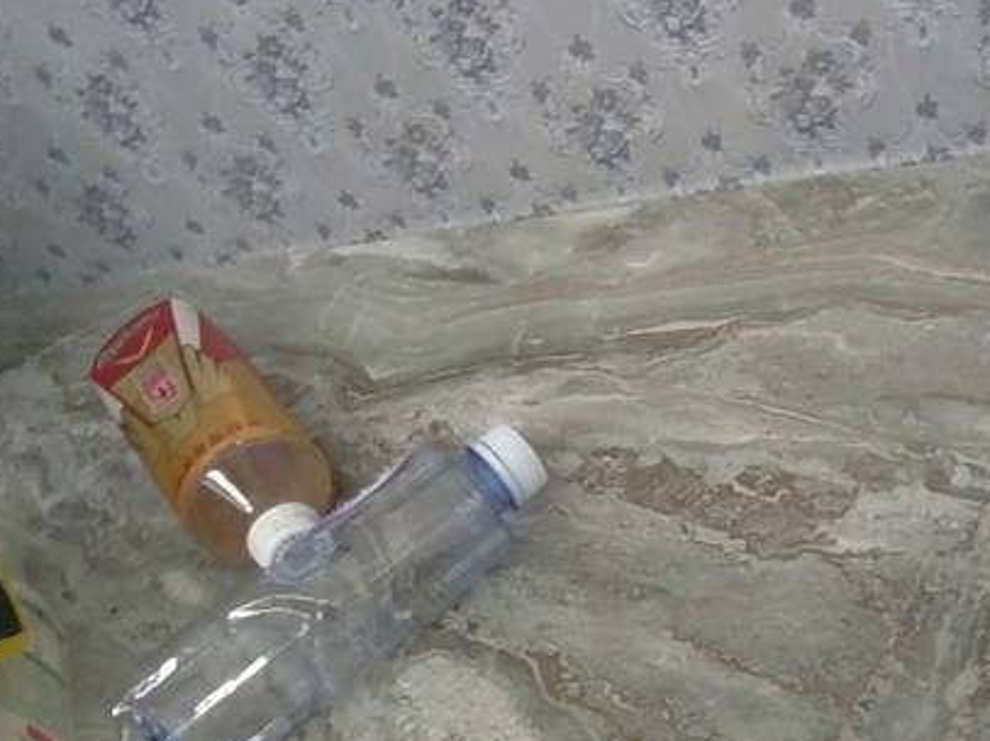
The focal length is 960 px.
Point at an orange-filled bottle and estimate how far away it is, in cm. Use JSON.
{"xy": [227, 454], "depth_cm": 39.1}
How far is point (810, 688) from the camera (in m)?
0.33
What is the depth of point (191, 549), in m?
0.45
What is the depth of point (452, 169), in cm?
56.8
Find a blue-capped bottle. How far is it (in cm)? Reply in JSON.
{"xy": [352, 586], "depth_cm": 35.6}
